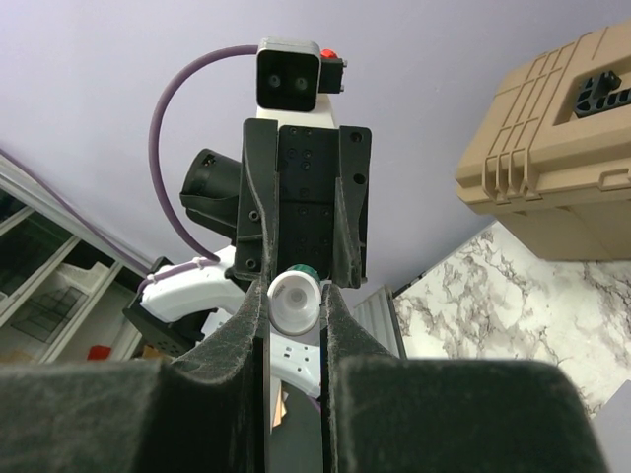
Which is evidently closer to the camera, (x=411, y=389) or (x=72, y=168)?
(x=411, y=389)

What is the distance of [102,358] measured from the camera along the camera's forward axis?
7.473ft

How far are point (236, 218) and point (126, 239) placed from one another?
563mm

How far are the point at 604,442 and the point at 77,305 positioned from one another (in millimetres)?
2585

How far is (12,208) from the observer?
92.60 inches

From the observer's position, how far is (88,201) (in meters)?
0.741

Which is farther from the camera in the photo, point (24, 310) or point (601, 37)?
point (24, 310)

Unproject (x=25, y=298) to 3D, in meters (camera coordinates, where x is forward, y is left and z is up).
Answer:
(2.035, 1.565, -0.314)

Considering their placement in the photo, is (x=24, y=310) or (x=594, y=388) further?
(x=24, y=310)

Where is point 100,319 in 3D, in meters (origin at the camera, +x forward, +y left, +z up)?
(2.404, 1.371, -0.506)

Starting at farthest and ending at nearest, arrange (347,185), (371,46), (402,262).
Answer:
1. (402,262)
2. (371,46)
3. (347,185)

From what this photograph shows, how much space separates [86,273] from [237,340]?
273.3cm

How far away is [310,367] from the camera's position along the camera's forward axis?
1.784 feet

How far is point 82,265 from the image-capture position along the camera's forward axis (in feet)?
8.217

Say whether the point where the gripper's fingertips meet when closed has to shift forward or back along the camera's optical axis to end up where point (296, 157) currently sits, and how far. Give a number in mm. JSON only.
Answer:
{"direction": "forward", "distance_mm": 104}

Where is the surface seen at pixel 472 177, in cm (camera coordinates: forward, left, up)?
(49.0, -19.6, 7.8)

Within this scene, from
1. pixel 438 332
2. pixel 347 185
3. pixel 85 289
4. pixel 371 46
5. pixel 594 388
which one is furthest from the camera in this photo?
pixel 85 289

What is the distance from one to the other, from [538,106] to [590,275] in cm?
23.9

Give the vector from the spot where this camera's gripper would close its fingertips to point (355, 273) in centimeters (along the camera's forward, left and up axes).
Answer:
(2.8, -2.3, 0.4)

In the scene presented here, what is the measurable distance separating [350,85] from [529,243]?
37.7cm

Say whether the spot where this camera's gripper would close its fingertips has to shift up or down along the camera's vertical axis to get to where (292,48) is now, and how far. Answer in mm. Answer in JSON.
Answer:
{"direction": "up", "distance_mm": 143}

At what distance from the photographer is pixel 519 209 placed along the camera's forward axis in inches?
18.25

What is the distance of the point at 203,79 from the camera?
631 mm

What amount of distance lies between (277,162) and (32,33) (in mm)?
600

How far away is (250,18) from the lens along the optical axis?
586 millimetres

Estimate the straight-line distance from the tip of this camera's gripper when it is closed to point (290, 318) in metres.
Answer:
0.026

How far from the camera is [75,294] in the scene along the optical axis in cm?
232.2
